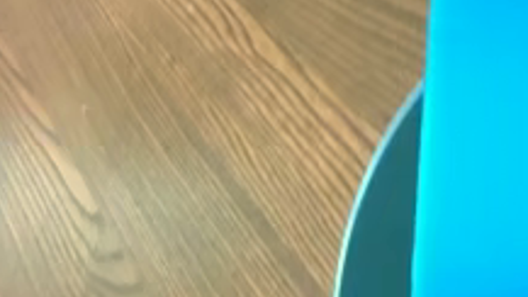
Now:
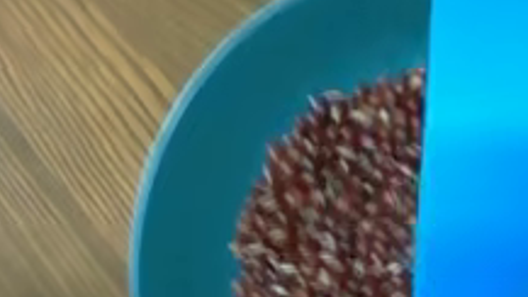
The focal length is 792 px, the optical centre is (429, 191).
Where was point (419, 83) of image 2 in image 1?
out of view
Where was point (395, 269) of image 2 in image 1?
out of view
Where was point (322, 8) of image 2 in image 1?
hidden
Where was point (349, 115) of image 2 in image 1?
out of view
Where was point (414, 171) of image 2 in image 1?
out of view
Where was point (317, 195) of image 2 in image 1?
out of view
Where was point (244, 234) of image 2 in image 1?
out of view
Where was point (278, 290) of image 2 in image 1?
out of view
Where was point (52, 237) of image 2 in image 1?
out of view
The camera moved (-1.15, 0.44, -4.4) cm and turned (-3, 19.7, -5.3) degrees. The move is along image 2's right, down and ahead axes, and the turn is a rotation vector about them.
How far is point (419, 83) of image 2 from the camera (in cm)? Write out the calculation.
Same point in image 1: out of view, so can't triangulate
Estimated depth: about 27.5 cm
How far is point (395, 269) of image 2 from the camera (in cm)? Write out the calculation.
Same point in image 1: out of view, so can't triangulate
Estimated depth: about 27.0 cm
